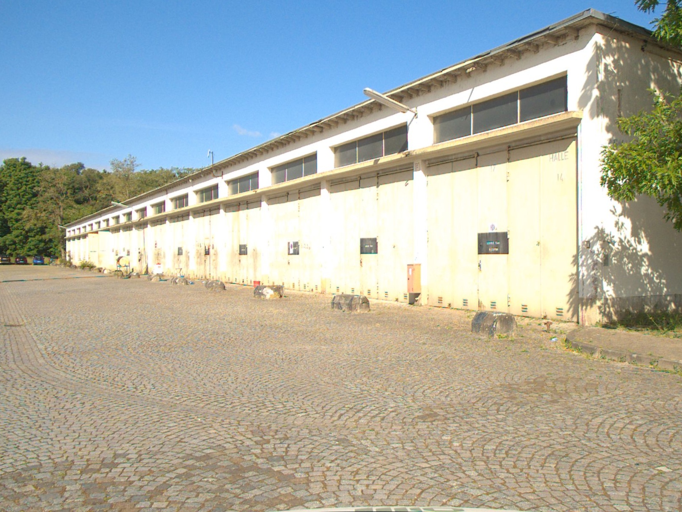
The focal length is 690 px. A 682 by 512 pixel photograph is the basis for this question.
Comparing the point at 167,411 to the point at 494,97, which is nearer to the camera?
the point at 167,411

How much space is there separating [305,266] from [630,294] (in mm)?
14273

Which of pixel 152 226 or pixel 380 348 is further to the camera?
pixel 152 226

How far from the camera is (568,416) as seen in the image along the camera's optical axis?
6587mm

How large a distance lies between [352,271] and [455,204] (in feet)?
19.5

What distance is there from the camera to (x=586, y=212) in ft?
42.9

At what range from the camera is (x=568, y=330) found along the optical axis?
12.8m

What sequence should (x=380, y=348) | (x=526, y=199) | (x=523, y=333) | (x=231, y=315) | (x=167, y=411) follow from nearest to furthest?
(x=167, y=411) → (x=380, y=348) → (x=523, y=333) → (x=526, y=199) → (x=231, y=315)

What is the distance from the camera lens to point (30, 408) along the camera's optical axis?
727 cm

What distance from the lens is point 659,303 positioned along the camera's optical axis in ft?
44.4

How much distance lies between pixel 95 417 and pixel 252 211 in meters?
24.4

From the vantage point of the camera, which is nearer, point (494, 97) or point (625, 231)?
point (625, 231)

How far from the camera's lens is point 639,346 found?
10316 mm

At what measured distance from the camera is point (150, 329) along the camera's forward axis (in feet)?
48.9

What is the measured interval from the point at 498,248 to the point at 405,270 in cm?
405

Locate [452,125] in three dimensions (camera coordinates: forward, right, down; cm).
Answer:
(1874, 305, -341)

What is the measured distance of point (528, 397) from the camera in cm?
739

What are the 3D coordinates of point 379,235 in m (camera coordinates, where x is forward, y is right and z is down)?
(20.56, 1.16, -0.58)

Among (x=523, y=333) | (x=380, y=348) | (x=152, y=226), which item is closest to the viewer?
(x=380, y=348)

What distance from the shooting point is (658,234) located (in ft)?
44.4

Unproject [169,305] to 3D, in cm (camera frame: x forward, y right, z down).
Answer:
(2128, -521, 144)

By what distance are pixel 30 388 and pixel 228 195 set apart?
26.0m

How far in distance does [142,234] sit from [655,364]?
48503 millimetres
